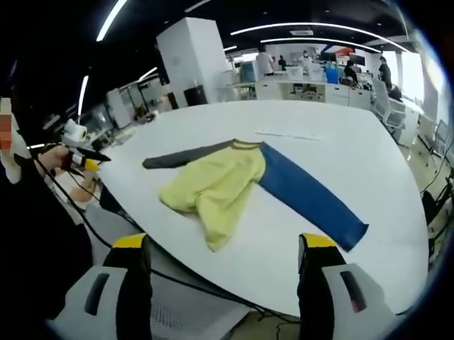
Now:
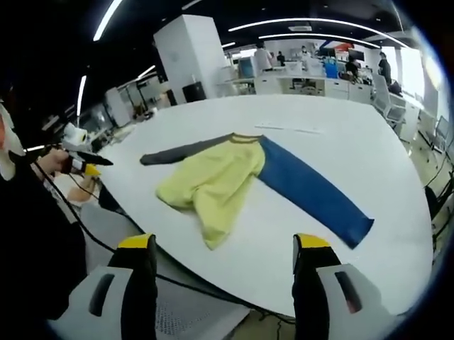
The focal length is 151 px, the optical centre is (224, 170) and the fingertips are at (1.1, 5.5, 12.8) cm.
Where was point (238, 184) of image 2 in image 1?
[239, 190]
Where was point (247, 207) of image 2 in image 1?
[247, 212]
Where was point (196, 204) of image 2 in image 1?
[199, 208]
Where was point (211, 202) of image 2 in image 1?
[213, 207]
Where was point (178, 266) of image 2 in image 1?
[178, 265]
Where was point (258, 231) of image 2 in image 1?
[258, 235]
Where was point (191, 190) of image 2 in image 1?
[194, 195]
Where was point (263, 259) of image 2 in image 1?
[263, 262]
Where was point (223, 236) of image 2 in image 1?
[225, 238]
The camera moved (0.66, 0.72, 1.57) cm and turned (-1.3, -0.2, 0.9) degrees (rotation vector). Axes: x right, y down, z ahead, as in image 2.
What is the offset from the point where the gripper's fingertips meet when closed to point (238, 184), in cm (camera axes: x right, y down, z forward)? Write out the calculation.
In image 1: (239, 190)
Lens distortion: small
With the camera's turn undone = (239, 190) rotated by (1.3, 0.2, -0.9) degrees = (240, 186)
Disparity in x = 240 − 238 = 2 px, too small to triangulate
Depth by eye ≈ 37.6 cm
Right of the camera = (x − centre x) × depth ÷ focal length = (238 − 224) × 37.6 ÷ 151 = 3.5 cm
Down from the camera = (y − centre y) × depth ÷ focal length = (184 − 170) × 37.6 ÷ 151 = 3.5 cm
From the fingertips = (right, down, depth) − fingertips = (3.5, 3.5, 37.6) − (1.1, 5.5, 12.8) = (2.4, -2.0, 24.8) cm
Between the fingers? no
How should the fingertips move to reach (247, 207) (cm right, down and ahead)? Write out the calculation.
In image 1: (247, 212)
Lens distortion: small
With the camera's turn undone = (247, 212) rotated by (1.3, 0.2, -0.9) degrees = (248, 208)
Disparity in x = 248 − 247 = 1 px, too small to triangulate
Depth by eye ≈ 32.8 cm
Right of the camera = (x − centre x) × depth ÷ focal length = (247 − 224) × 32.8 ÷ 151 = 5.0 cm
Down from the camera = (y − centre y) × depth ÷ focal length = (207 − 170) × 32.8 ÷ 151 = 8.0 cm
From the fingertips = (right, down, depth) − fingertips = (5.0, 8.0, 32.8) − (1.1, 5.5, 12.8) = (3.9, 2.5, 20.0) cm
Between the fingers? no
